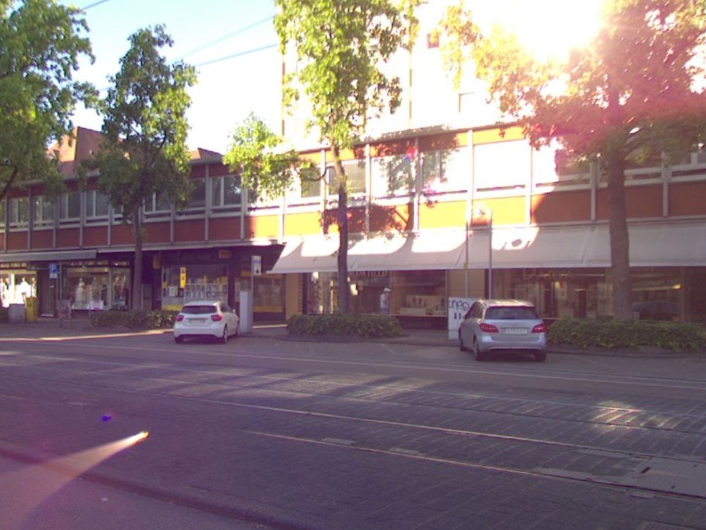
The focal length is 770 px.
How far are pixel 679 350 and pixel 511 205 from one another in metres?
9.41

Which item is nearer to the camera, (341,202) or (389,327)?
(389,327)

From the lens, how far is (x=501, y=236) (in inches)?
1173

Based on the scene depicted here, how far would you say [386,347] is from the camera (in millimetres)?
23989

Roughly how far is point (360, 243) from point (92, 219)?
57.0 feet

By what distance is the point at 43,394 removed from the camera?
985 cm

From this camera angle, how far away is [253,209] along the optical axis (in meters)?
36.0

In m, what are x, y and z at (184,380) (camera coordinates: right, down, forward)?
(-2.60, 1.74, 11.60)

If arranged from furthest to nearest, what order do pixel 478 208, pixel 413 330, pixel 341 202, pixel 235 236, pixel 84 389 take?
pixel 235 236 → pixel 341 202 → pixel 413 330 → pixel 478 208 → pixel 84 389

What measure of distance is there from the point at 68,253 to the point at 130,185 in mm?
12429

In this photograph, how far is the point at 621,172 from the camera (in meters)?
23.6

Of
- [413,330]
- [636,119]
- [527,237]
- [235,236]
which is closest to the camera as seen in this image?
[636,119]

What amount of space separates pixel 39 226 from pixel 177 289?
390 inches

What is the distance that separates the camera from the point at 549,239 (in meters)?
28.7

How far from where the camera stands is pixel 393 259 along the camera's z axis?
3117cm

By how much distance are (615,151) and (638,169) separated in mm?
4532

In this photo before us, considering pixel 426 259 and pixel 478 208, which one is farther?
pixel 426 259

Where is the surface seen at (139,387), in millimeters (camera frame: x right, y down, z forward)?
(-3091, 1720, 10818)

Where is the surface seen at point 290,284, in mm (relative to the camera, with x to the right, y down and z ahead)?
(-3591, 1070, 43633)

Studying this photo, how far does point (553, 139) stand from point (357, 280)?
35.2 feet

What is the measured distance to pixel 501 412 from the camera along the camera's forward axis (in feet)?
29.9

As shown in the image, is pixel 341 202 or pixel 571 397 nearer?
pixel 571 397

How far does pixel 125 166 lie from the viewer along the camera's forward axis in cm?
3126
